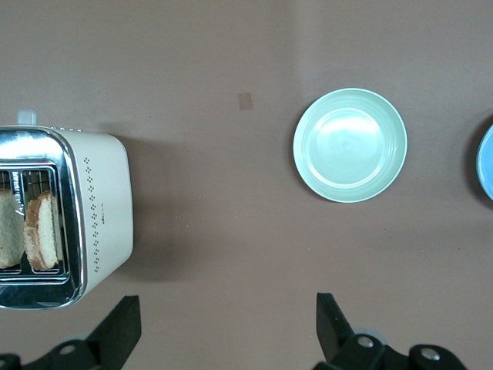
> In a 1x2 grid whose cells are indexed by increasing x, which cell contains the mint-green plate located at (350, 146), column 0 or column 1?
[1] column 0
[2] column 1
[2]
> Which of the image's two halves, right or left, should you print if you want the toaster in the print?
[1] left
[2] right
[1]
